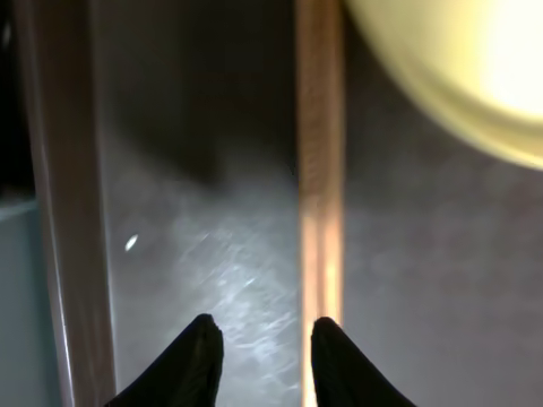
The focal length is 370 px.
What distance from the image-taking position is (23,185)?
0.410 feet

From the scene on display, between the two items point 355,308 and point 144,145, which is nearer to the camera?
point 144,145

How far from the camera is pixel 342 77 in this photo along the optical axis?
12.3 centimetres

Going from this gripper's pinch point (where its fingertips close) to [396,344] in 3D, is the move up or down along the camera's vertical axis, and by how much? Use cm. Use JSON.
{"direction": "down", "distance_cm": 2.6}

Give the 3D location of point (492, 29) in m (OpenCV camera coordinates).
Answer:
(0.072, -0.056, 0.120)

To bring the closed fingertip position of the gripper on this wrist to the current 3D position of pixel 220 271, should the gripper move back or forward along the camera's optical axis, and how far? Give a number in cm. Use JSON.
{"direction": "forward", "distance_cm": 4.6}

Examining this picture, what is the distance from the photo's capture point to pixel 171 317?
0.146 metres

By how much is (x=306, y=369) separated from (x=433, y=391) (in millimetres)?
60

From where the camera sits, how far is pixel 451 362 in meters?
0.159

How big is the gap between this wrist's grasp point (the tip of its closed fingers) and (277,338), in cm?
6.1

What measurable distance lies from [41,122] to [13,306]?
0.243ft

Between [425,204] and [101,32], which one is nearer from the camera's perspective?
[101,32]

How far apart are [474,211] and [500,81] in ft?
0.153

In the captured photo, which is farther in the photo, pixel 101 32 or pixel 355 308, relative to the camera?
pixel 355 308

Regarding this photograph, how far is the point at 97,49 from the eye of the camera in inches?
4.57

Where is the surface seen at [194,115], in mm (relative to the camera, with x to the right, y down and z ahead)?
(-26, -30, 124)

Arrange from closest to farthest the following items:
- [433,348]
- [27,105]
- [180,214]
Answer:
[27,105] < [180,214] < [433,348]

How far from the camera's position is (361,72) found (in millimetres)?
123

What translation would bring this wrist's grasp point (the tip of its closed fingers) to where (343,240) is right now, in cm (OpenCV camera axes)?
(3.0, -2.0, 4.5)

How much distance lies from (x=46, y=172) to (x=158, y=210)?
0.038 meters

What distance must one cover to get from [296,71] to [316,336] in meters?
0.082

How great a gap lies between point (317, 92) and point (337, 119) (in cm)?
1.2

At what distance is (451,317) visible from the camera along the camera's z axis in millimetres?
153

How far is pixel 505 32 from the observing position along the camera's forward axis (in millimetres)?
120

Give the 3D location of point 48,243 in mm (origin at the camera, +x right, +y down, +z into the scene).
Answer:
(-75, 13, 121)

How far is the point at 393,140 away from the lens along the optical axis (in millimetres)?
130

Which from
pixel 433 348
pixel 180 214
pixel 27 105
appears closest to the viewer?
pixel 27 105
